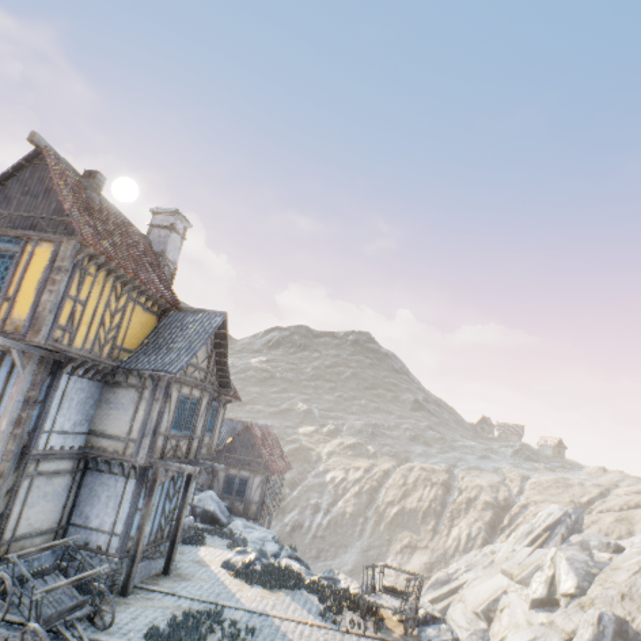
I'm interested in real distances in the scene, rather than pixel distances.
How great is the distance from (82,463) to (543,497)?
60.5m

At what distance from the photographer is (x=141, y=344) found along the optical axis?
55.3 ft

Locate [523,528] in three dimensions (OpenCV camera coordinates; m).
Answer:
(20.45, 20.91, 43.44)

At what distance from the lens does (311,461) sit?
69.9 m

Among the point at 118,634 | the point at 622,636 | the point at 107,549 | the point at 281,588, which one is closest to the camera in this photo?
the point at 118,634

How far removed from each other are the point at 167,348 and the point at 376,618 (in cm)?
1223

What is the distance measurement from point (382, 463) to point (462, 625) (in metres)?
35.7

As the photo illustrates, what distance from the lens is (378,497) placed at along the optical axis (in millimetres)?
61074

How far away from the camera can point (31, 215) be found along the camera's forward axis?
13191 millimetres

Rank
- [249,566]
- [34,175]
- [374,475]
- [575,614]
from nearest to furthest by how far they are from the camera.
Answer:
1. [34,175]
2. [249,566]
3. [575,614]
4. [374,475]

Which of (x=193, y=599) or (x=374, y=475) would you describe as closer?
(x=193, y=599)

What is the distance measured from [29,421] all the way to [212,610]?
8.19 meters

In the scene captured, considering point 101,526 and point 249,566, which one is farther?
point 249,566

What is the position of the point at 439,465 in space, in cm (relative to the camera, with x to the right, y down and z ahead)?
(1972, 2380, 7157)

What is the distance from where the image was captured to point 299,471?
215 ft

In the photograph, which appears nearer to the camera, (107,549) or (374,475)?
(107,549)

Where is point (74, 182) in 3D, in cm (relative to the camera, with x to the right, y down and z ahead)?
(-806, -453, 1449)

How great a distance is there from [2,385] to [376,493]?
56.2 meters

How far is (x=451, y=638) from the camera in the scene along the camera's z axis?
570 inches

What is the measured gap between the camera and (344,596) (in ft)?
56.6

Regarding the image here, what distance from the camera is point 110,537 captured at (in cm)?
1493

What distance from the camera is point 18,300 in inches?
486

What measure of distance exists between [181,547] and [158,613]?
24.0 ft
